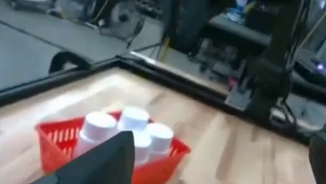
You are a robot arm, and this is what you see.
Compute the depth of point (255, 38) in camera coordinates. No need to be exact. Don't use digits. one hundred five centimetres
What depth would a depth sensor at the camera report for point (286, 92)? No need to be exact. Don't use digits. sixty-eight centimetres
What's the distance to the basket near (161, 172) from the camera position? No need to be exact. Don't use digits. thirty-eight centimetres
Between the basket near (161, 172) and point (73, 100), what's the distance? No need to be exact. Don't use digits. twenty-five centimetres
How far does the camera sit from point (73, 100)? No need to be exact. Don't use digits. fifty-six centimetres
